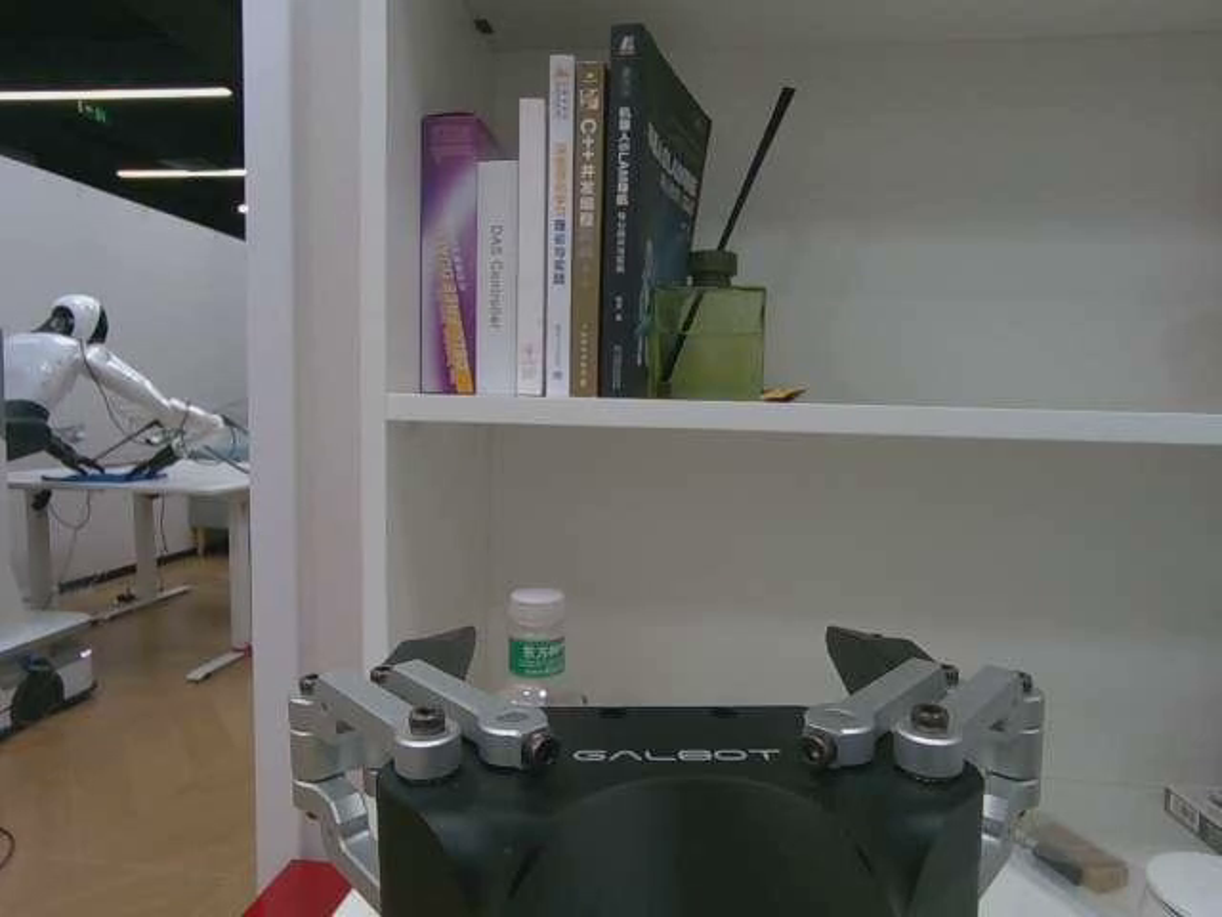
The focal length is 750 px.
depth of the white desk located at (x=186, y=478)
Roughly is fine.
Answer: 120 inches
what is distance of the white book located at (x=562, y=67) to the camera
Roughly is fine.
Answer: 20 inches
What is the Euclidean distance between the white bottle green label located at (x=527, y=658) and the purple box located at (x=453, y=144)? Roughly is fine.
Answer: 15 inches
